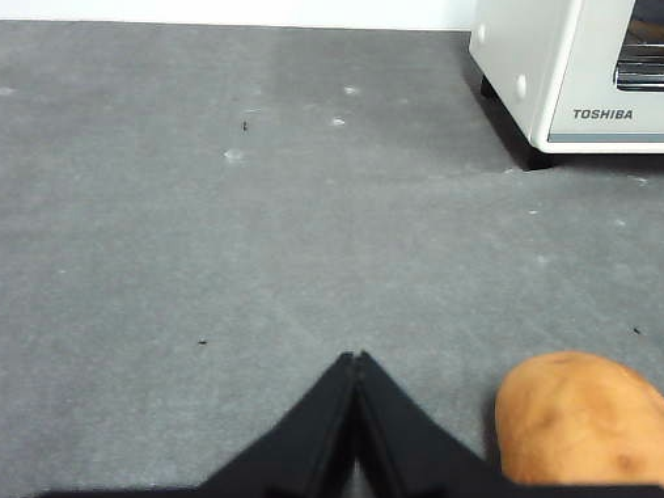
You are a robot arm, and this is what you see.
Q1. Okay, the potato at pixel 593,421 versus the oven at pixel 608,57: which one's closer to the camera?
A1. Looks like the potato.

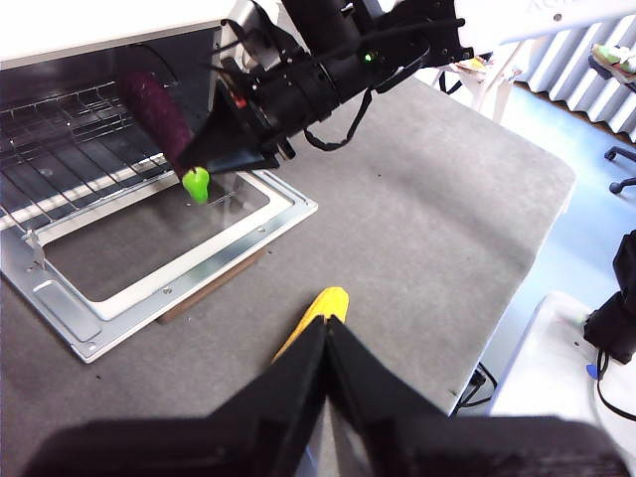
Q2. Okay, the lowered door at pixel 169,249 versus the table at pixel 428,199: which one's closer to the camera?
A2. Looks like the lowered door.

